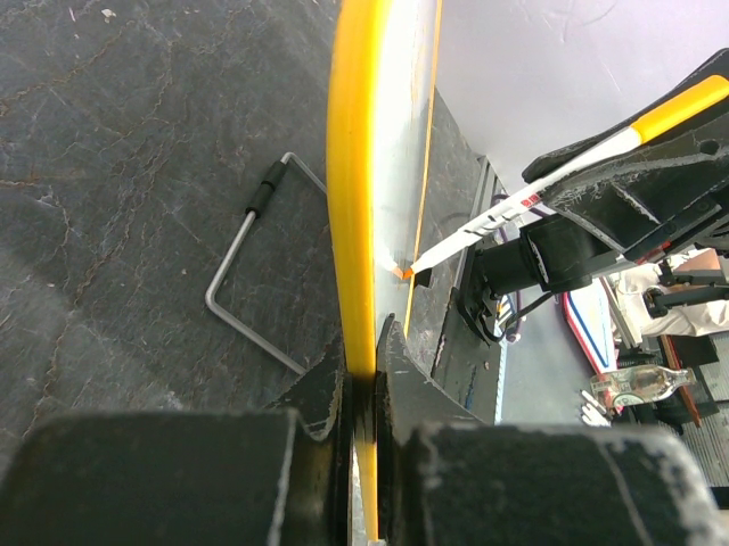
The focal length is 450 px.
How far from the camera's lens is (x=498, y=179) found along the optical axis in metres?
0.814

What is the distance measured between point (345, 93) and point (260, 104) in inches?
11.74

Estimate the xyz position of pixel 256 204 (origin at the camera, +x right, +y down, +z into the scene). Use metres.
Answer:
(-0.076, -0.046, 0.294)

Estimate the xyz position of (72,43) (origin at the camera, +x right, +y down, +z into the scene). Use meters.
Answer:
(-0.154, -0.119, 0.228)

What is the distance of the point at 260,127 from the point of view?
326mm

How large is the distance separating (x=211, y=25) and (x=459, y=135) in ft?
1.547

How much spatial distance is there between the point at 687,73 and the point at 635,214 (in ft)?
1.885

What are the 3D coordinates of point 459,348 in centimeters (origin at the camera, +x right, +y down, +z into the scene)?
(9.2, 7.8, 46.8)

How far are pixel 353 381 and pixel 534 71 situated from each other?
28.76 inches

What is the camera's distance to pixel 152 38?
27.1cm

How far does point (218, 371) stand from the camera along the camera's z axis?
0.237 m

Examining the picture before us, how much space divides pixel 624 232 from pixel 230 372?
0.226 metres

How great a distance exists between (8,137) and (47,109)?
0.025 meters

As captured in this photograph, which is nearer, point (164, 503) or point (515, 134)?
point (164, 503)

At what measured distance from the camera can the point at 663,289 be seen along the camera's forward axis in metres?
1.392

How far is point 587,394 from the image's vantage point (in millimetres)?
803

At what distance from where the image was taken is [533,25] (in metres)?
0.654

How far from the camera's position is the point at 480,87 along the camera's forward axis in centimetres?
72.4

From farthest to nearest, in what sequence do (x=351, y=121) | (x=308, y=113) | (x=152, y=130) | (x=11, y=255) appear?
(x=308, y=113), (x=152, y=130), (x=11, y=255), (x=351, y=121)

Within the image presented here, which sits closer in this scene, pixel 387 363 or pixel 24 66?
pixel 387 363

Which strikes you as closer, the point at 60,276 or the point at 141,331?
the point at 60,276

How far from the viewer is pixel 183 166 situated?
260 millimetres

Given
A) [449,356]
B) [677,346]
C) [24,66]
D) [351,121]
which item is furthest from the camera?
[677,346]
